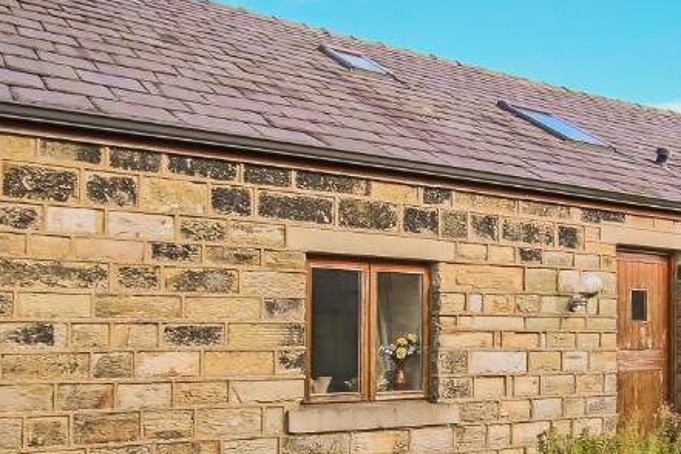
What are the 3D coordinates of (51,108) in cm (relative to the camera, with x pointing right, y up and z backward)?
(-178, 72, -529)

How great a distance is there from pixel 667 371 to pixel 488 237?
2983 mm

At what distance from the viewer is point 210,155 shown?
5779 millimetres

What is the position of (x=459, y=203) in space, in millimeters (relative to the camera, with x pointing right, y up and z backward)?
(1067, 203, -6621)

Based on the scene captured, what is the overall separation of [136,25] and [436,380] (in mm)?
4593

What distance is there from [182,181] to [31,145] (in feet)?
3.09

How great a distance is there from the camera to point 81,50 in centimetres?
675

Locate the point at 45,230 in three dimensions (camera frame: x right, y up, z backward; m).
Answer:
(-1.86, -0.06, -5.30)

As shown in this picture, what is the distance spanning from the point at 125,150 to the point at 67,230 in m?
0.67

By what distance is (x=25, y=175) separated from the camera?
531 centimetres

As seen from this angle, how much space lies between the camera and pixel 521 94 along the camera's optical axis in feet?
36.6

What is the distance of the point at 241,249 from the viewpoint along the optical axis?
5771mm

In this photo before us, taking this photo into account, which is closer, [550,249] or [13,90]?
[13,90]

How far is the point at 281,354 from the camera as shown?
19.0ft

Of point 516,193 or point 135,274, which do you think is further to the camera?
point 516,193

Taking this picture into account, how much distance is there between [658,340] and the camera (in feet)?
25.8

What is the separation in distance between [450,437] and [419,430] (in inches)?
12.8

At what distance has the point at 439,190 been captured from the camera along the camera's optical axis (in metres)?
6.54

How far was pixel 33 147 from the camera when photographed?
5.35 metres

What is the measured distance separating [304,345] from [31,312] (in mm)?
1848

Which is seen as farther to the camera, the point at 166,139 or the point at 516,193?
the point at 516,193
